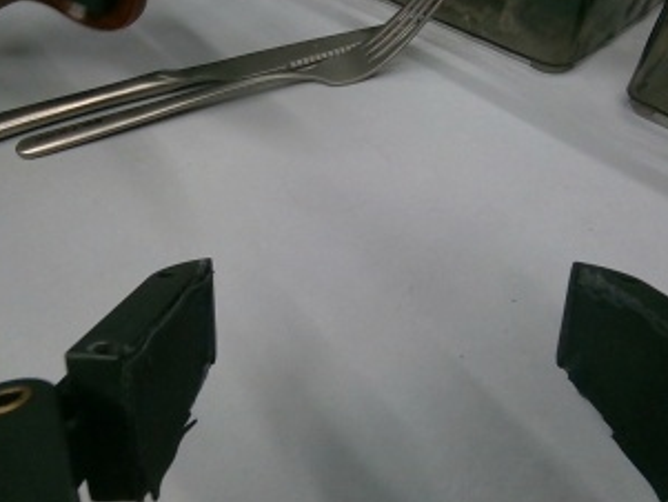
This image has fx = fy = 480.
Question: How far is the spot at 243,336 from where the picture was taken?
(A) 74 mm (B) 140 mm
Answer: B

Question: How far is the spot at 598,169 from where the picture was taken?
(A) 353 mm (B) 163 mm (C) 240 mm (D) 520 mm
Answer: B

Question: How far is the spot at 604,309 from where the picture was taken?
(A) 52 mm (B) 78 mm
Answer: B

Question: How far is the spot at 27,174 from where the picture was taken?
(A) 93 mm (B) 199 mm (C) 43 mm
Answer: B

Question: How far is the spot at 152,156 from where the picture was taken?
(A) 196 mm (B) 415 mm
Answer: A

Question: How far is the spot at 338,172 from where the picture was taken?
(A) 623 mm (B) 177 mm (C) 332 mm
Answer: B

